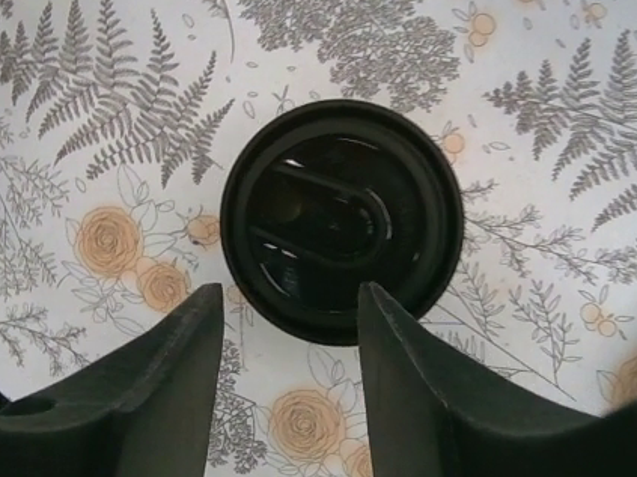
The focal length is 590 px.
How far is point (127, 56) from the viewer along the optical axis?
319mm

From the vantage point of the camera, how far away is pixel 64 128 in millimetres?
327

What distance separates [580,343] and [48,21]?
13.06 inches

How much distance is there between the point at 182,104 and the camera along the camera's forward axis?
12.43 inches

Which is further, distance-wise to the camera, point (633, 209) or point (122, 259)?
point (122, 259)

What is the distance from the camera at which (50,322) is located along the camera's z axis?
0.334 metres

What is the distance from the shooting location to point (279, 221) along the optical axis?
0.205 metres

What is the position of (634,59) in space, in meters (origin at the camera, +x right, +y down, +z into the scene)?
(0.150, -0.085, 0.282)

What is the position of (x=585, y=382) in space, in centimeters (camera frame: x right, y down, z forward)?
(12.9, 7.0, 29.3)

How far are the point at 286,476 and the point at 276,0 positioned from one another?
0.252m

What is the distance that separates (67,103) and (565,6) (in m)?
0.267

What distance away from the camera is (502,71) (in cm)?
29.1

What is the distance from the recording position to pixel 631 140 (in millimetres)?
284

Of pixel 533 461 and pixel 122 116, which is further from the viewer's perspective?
pixel 122 116

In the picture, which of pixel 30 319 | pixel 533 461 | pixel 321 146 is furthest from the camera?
pixel 30 319

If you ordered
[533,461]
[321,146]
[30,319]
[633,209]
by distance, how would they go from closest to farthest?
[533,461] → [321,146] → [633,209] → [30,319]

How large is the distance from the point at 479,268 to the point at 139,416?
248 mm

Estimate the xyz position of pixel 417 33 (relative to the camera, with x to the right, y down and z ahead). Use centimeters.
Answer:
(5.0, -10.3, 29.6)

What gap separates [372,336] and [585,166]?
0.688ft

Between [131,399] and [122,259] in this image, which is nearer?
[131,399]

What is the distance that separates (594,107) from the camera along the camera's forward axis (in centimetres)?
28.6

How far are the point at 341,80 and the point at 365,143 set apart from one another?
113 mm

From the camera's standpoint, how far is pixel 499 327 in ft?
0.976
